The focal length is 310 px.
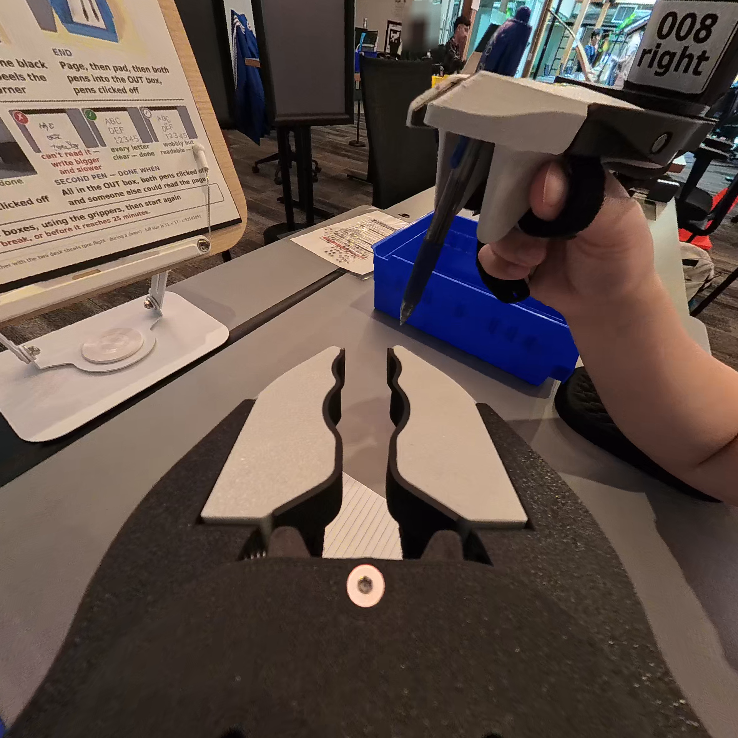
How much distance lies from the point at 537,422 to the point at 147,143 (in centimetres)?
48.2

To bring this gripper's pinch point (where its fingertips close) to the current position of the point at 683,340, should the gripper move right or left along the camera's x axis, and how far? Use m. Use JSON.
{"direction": "right", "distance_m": 0.226}

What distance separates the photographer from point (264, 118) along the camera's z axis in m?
2.68

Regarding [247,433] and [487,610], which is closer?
[487,610]

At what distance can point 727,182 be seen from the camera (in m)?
3.68

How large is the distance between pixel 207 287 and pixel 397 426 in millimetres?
498

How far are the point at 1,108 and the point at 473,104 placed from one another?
31.2cm

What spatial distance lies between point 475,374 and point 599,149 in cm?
31.3

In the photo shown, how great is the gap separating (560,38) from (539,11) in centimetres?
48.1

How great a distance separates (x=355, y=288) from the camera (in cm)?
53.5

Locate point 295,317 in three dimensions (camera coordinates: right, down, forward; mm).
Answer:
(-110, -78, 464)

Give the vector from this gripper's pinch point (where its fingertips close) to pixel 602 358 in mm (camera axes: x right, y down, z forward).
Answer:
(179, 0, 93)

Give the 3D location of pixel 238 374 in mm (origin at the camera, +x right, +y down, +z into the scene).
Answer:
(-159, 7, 375)

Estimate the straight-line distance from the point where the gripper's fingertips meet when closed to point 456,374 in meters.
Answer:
0.29

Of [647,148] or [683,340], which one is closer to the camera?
[647,148]

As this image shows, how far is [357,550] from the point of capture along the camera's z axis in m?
0.26

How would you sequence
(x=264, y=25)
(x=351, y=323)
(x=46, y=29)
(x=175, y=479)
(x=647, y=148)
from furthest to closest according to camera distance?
(x=264, y=25) > (x=351, y=323) > (x=46, y=29) > (x=647, y=148) > (x=175, y=479)

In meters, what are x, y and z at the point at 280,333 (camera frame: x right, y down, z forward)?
(-0.124, -0.049, 0.434)

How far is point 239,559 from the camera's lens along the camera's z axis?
0.06 metres

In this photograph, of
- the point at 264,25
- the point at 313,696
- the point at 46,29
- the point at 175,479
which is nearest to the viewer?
the point at 313,696

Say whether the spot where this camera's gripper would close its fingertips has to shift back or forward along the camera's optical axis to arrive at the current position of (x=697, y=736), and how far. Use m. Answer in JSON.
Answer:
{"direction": "back", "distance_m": 0.104}

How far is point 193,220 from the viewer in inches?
12.11

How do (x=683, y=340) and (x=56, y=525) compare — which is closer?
(x=683, y=340)

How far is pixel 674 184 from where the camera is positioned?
1151 millimetres

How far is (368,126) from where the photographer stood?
103.1 centimetres

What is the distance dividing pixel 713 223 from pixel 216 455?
2.53 metres

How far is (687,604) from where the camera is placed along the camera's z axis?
252 mm
